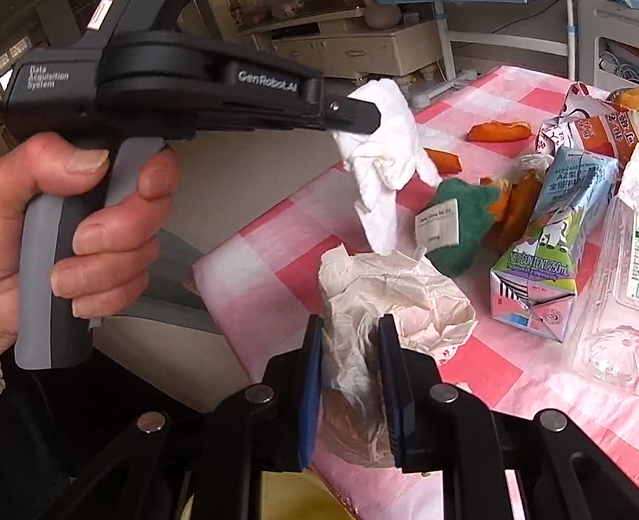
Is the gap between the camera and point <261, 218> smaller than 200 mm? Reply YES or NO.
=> NO
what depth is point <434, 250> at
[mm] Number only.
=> 206
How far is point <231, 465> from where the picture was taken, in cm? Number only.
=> 5.8
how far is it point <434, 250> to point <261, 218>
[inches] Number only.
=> 6.4
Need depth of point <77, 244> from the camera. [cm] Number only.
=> 10.9
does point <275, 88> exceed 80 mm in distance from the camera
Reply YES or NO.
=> YES
